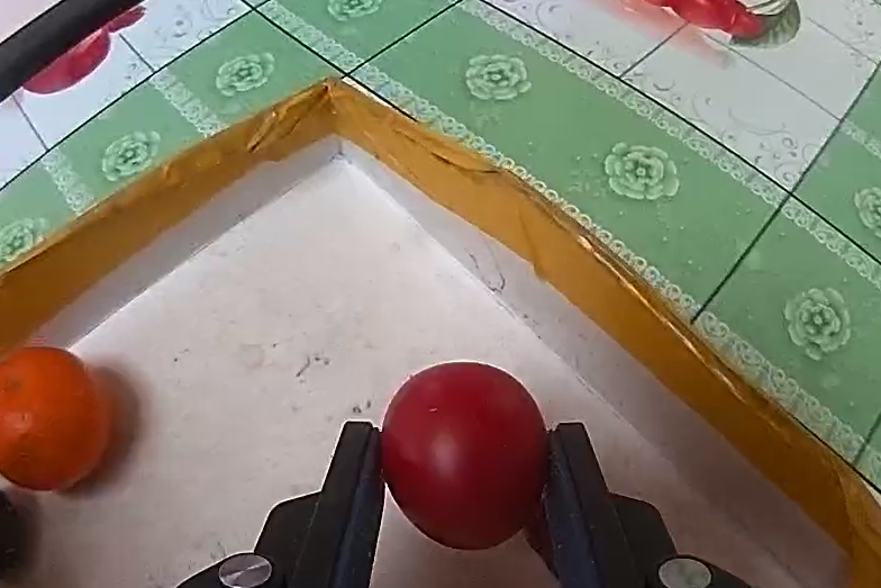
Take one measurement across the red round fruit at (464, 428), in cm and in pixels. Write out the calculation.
True size ≈ 3.2 cm
Edges: (464, 362), (464, 551)
Size in the image = 551 − 362 = 189 px
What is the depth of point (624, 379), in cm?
14.4
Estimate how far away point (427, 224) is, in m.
0.178
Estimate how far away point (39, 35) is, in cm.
23.0
